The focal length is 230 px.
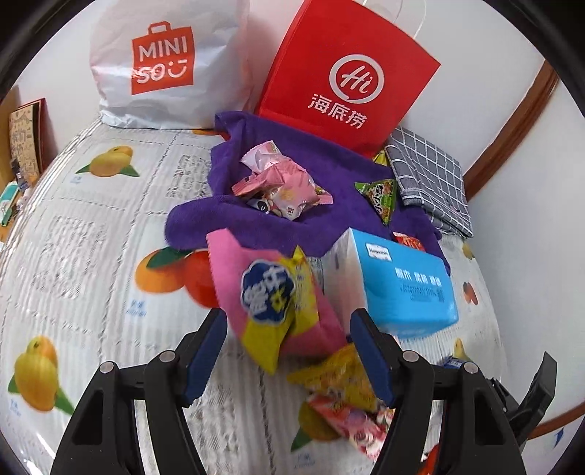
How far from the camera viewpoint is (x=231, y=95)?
0.829 ft

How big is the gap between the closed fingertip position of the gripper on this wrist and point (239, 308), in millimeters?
31

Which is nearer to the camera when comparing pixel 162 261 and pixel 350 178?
pixel 162 261

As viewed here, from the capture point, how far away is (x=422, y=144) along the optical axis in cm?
43.4

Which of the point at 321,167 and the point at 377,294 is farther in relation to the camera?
the point at 321,167

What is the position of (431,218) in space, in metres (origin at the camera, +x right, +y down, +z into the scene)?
(0.286, -0.071, 0.382)

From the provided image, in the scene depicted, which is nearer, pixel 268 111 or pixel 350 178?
pixel 268 111

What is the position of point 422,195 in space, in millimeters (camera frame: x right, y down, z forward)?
(235, -102, 336)

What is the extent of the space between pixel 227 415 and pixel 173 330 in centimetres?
7.3

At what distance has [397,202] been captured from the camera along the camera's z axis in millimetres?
367

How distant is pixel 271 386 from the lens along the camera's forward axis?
0.484 feet

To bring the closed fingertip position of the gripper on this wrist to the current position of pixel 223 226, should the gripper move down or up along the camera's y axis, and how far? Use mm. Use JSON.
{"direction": "up", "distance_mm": 57}

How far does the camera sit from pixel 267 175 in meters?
0.20

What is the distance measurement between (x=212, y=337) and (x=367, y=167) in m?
0.37

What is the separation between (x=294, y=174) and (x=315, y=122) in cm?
18.0

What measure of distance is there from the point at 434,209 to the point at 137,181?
1.510 ft

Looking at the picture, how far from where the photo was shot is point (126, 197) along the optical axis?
179 millimetres

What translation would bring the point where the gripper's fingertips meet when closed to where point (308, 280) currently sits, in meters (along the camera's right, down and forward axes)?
(0.013, -0.018, 0.008)

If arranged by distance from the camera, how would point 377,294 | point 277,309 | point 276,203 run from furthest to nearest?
point 276,203, point 377,294, point 277,309

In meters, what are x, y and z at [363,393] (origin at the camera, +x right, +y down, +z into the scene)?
(0.050, 0.093, 0.123)

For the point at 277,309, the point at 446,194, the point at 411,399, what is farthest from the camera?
the point at 446,194

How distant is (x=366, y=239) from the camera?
0.614 ft

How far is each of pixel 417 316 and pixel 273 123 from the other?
313mm

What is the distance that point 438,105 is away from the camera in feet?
1.22

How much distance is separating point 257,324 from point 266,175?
5.18 inches

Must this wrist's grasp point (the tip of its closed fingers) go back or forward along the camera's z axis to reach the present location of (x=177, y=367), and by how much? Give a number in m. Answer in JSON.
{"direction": "back", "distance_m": 0.064}

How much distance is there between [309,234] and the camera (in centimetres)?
20.3
